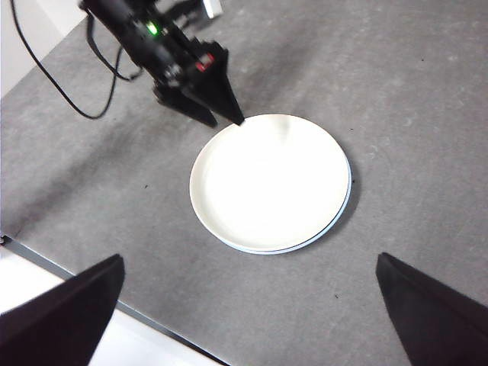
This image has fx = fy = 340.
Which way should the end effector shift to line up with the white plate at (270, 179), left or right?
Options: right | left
right
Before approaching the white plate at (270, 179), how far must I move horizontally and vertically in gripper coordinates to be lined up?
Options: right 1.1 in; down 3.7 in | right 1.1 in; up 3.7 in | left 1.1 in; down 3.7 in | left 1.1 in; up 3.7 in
right 1.1 in; down 3.7 in
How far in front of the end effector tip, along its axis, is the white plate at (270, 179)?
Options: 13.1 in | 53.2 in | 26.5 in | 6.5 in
13.1 in
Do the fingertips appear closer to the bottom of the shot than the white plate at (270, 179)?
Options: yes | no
yes
